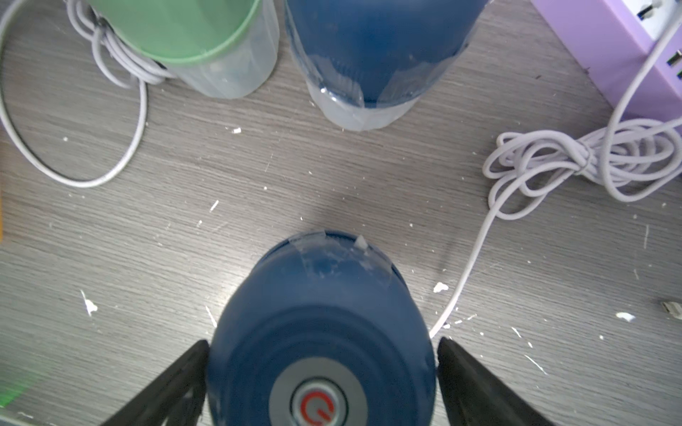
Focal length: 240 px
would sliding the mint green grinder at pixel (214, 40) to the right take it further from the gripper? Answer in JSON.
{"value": false}
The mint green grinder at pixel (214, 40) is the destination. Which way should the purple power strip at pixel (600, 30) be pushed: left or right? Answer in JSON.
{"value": "left"}
